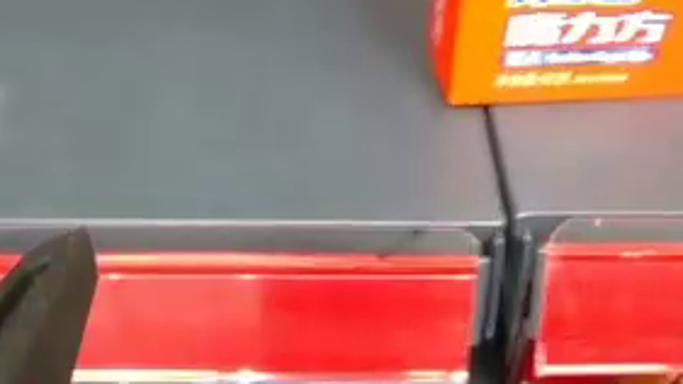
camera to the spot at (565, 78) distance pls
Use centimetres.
25.8 centimetres
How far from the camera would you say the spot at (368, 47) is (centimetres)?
29.2 centimetres
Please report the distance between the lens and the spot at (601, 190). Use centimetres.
23.7 centimetres
